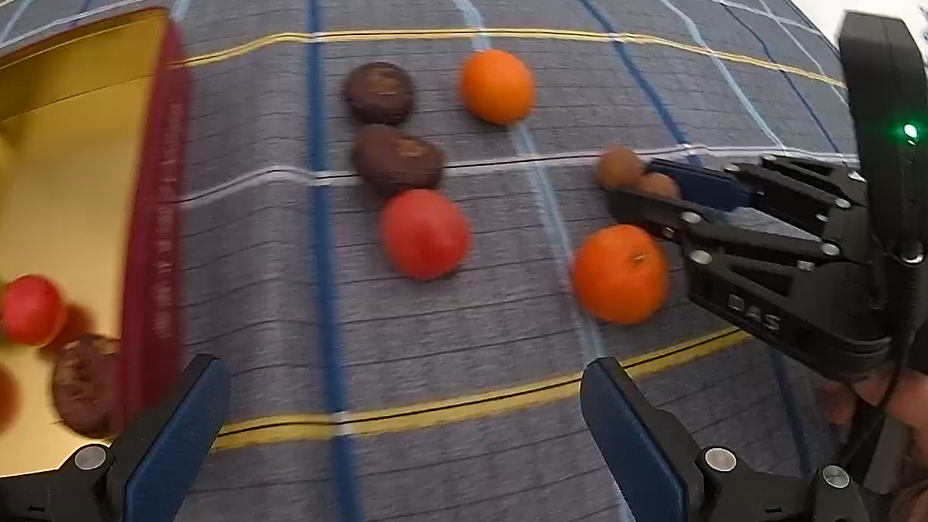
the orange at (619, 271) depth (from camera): 16 cm
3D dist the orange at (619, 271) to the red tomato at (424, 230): 7 cm
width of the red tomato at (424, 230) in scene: 3 cm
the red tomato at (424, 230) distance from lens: 17 cm
